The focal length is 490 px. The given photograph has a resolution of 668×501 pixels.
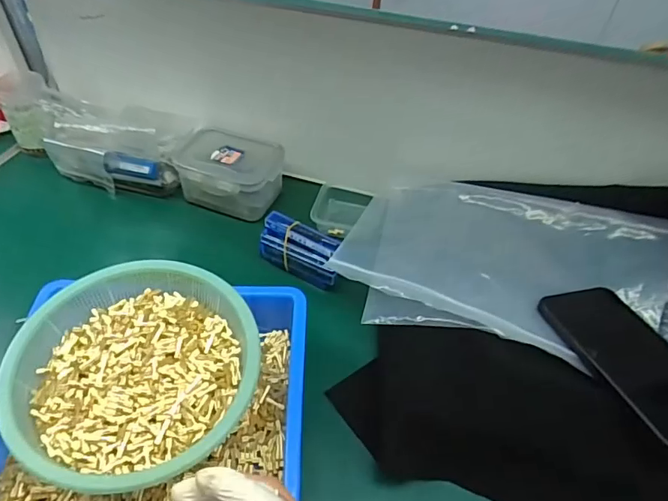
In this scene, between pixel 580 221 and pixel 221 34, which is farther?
pixel 221 34

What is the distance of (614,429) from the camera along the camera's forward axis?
1.243 feet

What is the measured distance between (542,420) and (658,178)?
29.0cm

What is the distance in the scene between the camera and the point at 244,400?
1.150ft

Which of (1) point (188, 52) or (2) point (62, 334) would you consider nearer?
(2) point (62, 334)

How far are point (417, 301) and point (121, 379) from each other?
0.259 metres

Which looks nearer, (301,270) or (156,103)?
(301,270)

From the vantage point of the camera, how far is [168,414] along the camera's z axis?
342 mm

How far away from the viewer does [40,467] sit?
1.009 ft

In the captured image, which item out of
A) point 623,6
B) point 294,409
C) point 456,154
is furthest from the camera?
point 623,6

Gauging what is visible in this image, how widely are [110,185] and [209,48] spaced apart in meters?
0.234

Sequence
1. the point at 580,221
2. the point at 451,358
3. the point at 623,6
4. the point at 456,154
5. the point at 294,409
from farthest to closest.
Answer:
the point at 623,6
the point at 456,154
the point at 580,221
the point at 451,358
the point at 294,409

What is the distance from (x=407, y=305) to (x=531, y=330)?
4.24 inches

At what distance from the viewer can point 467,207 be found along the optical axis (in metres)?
0.543

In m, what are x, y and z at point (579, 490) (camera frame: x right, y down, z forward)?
(0.178, 0.175, 0.370)

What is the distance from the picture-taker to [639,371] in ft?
1.498

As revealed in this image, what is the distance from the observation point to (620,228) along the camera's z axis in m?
0.520

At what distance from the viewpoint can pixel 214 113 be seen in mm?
692

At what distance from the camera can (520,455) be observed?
0.396 metres

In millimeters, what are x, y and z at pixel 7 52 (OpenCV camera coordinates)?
(-468, -283, 668)

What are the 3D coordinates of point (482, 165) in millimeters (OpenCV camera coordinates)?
(177, -102, 598)

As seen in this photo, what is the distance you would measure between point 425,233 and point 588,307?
173 millimetres

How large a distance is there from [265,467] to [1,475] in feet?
0.653
